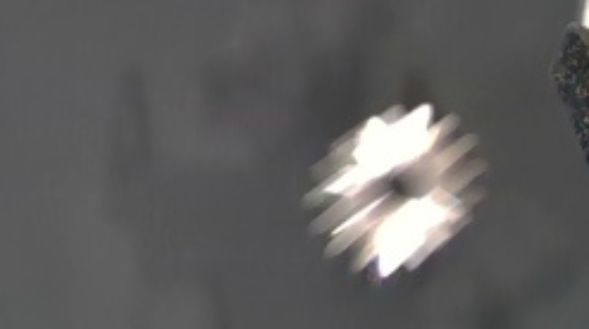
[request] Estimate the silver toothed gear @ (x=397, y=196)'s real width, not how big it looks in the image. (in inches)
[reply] 2.8 in
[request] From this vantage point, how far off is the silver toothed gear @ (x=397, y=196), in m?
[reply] 0.298 m
